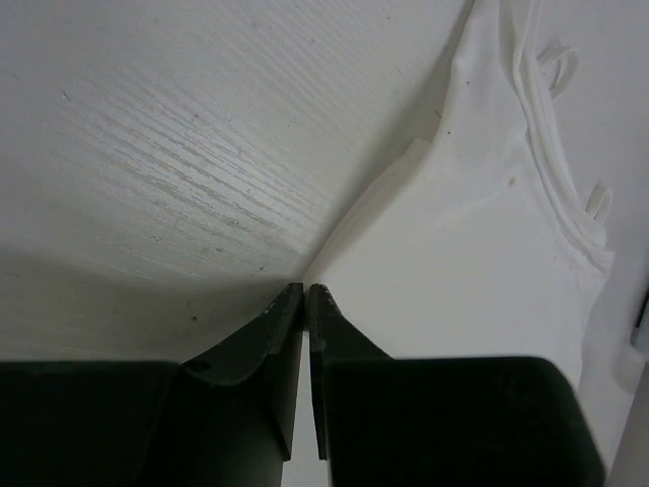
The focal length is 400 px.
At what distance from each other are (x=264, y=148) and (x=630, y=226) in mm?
468

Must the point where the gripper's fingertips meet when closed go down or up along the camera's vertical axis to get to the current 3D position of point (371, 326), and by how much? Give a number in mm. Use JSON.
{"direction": "down", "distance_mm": 19}

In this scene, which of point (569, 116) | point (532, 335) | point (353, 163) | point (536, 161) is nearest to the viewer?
point (353, 163)

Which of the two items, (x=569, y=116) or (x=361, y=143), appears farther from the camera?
(x=569, y=116)

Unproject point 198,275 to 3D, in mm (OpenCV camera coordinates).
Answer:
(-38, 8, 127)

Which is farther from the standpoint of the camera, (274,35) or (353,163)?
(353,163)

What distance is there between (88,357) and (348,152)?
0.372 feet

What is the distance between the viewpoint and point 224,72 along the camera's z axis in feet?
0.394

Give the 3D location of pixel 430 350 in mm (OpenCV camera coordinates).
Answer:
(64, 57, 223)

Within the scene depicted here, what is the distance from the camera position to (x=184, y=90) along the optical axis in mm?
114

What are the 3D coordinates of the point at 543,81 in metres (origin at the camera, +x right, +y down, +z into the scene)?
(0.136, -0.101, 0.236)

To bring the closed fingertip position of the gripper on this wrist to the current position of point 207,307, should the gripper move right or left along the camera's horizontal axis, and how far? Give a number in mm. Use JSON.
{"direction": "left", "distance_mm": 32}

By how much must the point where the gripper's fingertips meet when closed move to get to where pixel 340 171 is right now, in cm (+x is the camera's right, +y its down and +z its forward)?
(1.4, -4.7, 0.7)

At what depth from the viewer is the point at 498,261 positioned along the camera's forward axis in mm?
251

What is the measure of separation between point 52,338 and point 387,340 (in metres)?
0.141

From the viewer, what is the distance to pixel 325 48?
0.141m

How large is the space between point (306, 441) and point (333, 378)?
0.152 meters

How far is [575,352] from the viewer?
379 mm

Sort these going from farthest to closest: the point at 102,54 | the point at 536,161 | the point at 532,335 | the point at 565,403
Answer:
the point at 532,335 > the point at 536,161 > the point at 102,54 > the point at 565,403

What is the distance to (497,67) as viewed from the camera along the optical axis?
207 millimetres

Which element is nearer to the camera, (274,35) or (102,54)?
(102,54)

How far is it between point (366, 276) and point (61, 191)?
120mm

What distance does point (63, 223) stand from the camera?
0.102m

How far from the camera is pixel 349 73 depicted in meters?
0.150

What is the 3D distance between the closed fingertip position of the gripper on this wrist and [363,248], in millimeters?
38

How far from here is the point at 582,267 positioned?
0.348m

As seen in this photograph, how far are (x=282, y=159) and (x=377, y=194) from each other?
0.167ft
